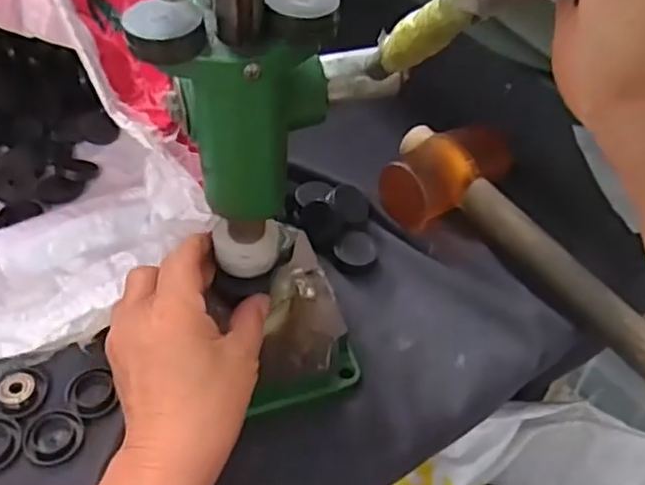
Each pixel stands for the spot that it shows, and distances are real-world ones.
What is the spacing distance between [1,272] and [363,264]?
25.2cm

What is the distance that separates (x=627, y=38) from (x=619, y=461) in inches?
16.93

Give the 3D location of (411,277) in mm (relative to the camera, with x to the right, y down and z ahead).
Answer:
(67, 26, 498)

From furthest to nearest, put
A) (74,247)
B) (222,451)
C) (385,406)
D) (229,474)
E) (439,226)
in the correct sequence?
(439,226) > (74,247) > (385,406) > (229,474) > (222,451)

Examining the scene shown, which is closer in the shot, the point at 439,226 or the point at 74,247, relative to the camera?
the point at 74,247

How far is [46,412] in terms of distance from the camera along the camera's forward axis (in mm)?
410

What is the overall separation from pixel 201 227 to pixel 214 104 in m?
0.104

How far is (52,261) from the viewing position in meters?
0.468

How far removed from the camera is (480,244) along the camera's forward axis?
523 millimetres

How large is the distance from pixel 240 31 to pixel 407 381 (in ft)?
0.847

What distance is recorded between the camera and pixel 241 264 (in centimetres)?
38.4

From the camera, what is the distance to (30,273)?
0.459 metres

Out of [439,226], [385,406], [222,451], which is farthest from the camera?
[439,226]

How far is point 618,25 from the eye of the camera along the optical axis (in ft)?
0.560

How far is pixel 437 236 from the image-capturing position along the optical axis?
1.742ft

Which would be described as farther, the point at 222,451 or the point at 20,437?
the point at 20,437

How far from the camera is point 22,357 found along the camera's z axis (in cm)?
42.8

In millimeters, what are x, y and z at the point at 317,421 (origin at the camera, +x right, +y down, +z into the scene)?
(-3, 112, 417)

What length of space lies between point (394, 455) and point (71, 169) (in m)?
0.336

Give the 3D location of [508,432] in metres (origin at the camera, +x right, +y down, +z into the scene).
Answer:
(0.151, 0.154, 0.538)

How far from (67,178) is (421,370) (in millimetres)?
314

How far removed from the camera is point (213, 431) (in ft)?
1.067

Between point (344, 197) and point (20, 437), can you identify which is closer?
point (20, 437)
